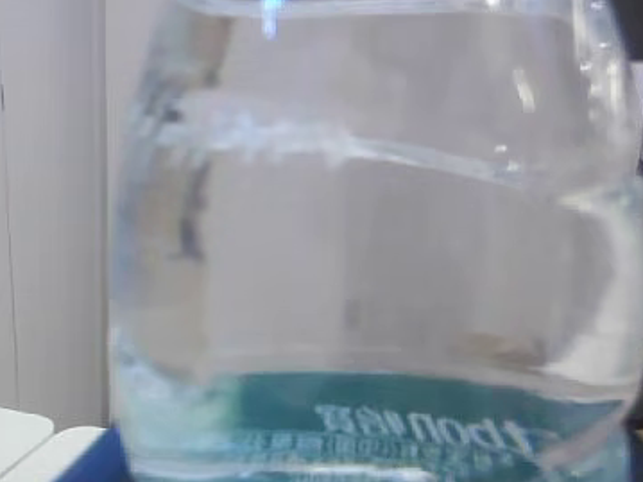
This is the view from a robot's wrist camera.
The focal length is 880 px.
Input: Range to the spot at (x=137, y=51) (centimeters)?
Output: ~187.4 cm
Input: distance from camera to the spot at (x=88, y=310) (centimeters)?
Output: ~204.8 cm
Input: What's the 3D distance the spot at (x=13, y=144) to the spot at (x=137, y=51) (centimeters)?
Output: ~35.1 cm
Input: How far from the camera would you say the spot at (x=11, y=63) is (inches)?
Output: ~64.2 in
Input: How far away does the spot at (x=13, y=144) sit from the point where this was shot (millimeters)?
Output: ~1676 mm
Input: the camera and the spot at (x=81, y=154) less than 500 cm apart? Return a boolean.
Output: True
